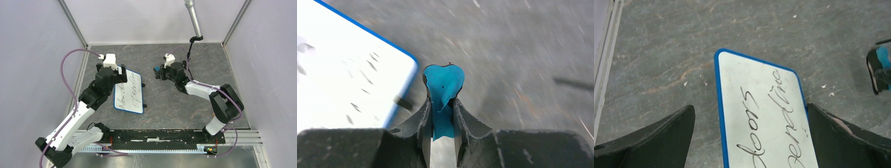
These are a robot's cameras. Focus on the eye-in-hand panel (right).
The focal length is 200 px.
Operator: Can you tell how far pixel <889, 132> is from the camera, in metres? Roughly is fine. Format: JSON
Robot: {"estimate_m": 0.39}
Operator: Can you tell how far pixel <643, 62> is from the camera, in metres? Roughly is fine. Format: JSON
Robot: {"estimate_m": 0.48}
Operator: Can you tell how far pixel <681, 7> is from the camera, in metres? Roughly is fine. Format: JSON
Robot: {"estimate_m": 0.54}
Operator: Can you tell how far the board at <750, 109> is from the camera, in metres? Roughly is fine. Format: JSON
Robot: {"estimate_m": 0.29}
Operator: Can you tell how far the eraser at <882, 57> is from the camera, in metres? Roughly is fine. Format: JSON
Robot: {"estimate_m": 0.30}
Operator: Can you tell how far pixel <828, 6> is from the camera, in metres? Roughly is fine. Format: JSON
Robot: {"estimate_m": 0.51}
